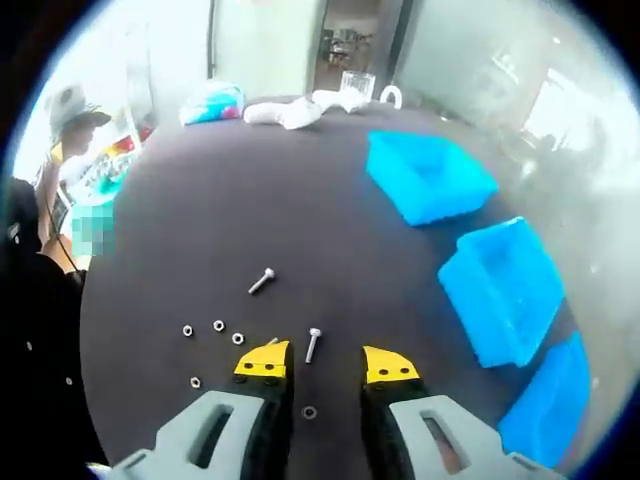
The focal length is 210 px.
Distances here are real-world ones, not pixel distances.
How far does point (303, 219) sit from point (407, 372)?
6.30 inches

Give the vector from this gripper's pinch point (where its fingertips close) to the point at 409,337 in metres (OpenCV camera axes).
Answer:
(0.050, 0.016, 0.020)

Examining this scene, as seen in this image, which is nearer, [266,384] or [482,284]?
[266,384]

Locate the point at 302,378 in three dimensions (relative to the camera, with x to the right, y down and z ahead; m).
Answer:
(-0.020, 0.089, 0.122)

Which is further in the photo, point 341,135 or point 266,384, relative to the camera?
point 341,135

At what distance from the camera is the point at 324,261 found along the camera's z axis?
0.178 meters

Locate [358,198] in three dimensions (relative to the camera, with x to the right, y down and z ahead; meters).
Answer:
(0.030, -0.053, 0.230)

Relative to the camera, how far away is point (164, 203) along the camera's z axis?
0.623 ft

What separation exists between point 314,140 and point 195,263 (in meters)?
0.243

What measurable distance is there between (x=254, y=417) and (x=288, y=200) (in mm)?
196

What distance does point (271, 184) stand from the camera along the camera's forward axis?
0.224 meters

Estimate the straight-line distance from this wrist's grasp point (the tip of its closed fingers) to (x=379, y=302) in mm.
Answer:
45

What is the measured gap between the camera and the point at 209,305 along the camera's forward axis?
0.459 feet

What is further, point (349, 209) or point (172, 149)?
point (172, 149)

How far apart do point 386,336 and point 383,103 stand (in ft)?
2.002

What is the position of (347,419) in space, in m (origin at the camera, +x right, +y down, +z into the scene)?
(0.011, 0.117, 0.108)

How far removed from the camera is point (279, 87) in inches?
46.12

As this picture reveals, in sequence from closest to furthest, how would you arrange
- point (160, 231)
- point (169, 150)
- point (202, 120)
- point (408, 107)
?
point (160, 231) → point (169, 150) → point (202, 120) → point (408, 107)

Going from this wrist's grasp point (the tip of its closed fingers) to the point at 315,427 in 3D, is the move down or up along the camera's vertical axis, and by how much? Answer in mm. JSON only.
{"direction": "down", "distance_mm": 65}

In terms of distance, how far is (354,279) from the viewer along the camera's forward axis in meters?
0.171

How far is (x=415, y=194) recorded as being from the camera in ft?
0.645

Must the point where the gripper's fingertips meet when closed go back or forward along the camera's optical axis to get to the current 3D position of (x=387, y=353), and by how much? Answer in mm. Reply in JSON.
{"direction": "back", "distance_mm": 35}

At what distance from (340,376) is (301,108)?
36.2 cm

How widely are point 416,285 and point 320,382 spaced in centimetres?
11.4

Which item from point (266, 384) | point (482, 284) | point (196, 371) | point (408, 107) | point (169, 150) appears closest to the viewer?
point (266, 384)

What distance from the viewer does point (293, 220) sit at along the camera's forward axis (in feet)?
0.652

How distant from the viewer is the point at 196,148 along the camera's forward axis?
260 millimetres
